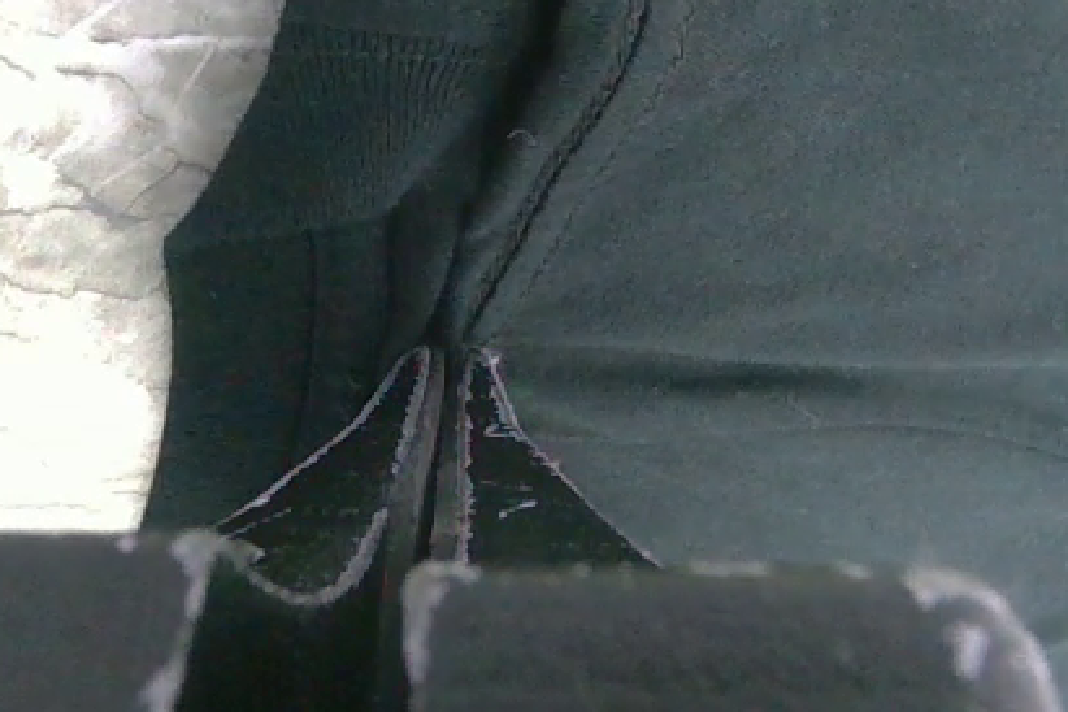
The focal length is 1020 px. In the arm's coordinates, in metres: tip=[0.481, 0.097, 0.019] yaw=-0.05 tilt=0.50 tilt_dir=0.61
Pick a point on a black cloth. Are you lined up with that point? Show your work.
Black cloth: at (845, 253)
Going straight down, the gripper lands at: (445, 355)
Error right in the picture: about 0.067 m
Error up in the picture: about 0.005 m
Picture right, in the arm's axes = (cos(yaw), sin(yaw)) = (cos(-0.05), sin(-0.05)) = (0.999, -0.050)
Picture up, in the arm's axes = (-sin(yaw), cos(yaw)) = (0.050, 0.999)
Move = error right * picture right + error up * picture up = 0.067 * (0.999, -0.050) + 0.005 * (0.050, 0.999) = (0.067, 0.002) m
Target = tip + move = (0.481, 0.097) + (0.067, 0.002) = (0.548, 0.099) m
Length of the move = sqrt(0.067^2 + 0.002^2) = 0.067 m
Lined up (within 0.02 m)? 0.067 >= 0.02, so no
